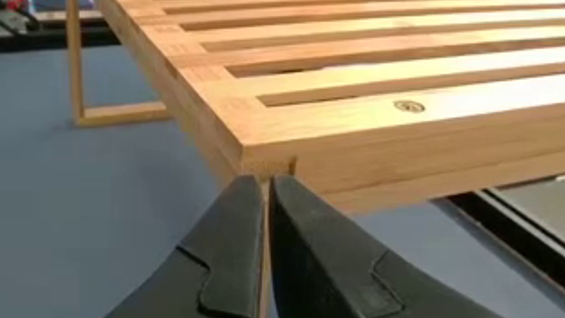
- How far away does point [517, 299] sit from the point where this was shot? Use centimeters. A rough figure will do. Use a full sentence.
- Seen from the camera, point [517, 299] lies at a depth of 37 cm.
- Please report the distance between the lens and point [381, 174]. Use centimeters. A rough figure will do. Use a full sentence.
- The picture puts point [381, 174] at a depth of 16 cm.
- Quick check: how far is point [257, 163] from point [22, 24]? Use centimeters. A rough figure will do. Use a full sentence.
- Point [257, 163] and point [22, 24] sit about 72 cm from each other.
- I'd like the distance from the camera to point [540, 103]. Use centimeters. A rough figure will do. Use a full sentence.
- Point [540, 103] sits 17 cm from the camera.
- What's the camera's distance to point [65, 317]? Use centimeters. A rough figure will do. Use a full sentence.
- The estimated depth of point [65, 317] from the camera is 30 cm.
- Length of the straight line joining point [318, 111] and point [517, 299]? Use centimeters. A rough figure will do. Use a full sentence.
- The distance separating point [318, 111] and point [517, 299] is roughly 27 cm.
